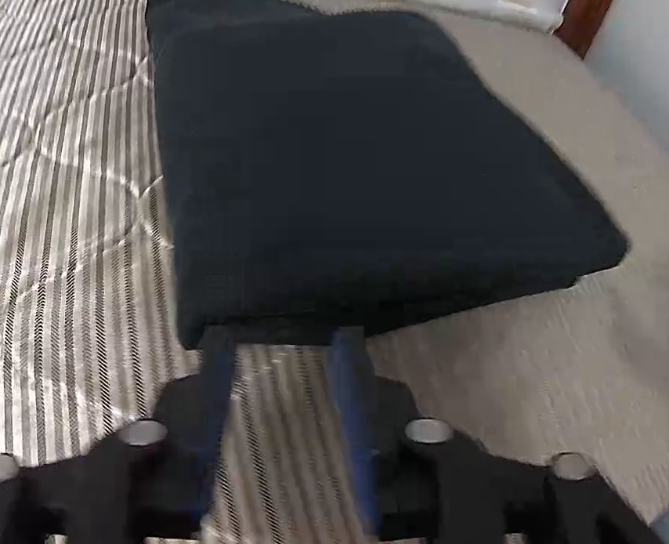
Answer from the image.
the surface at (x=43, y=396) camera distance ... 18.4 cm
distance between the surface at (x=43, y=396) and the surface at (x=560, y=62) ... 71.6 cm
spatial distance the surface at (x=578, y=248) to the surface at (x=518, y=422) ... 10.8 cm
the surface at (x=560, y=62) z-depth ... 59.6 cm
depth to the surface at (x=578, y=248) ... 26.5 cm
the surface at (x=620, y=213) distance from lens ... 39.6 cm
farther-by the surface at (x=388, y=215) vs the surface at (x=142, y=482) ... 14.5 cm
